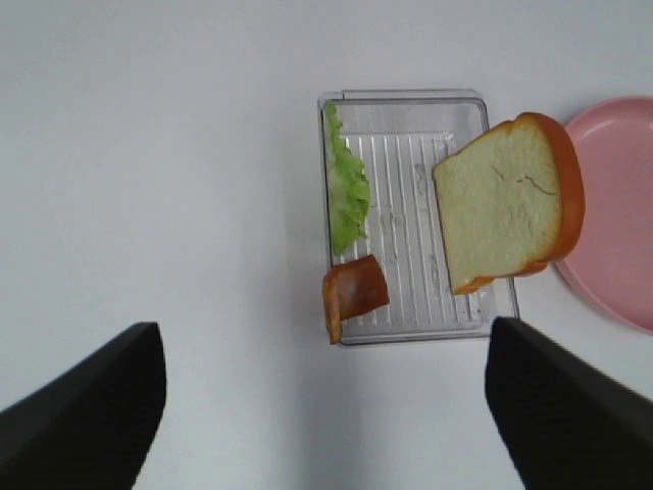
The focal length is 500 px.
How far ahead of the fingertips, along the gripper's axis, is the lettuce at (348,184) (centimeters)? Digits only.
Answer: 22.2
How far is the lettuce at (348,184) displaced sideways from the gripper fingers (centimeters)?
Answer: right by 1.9
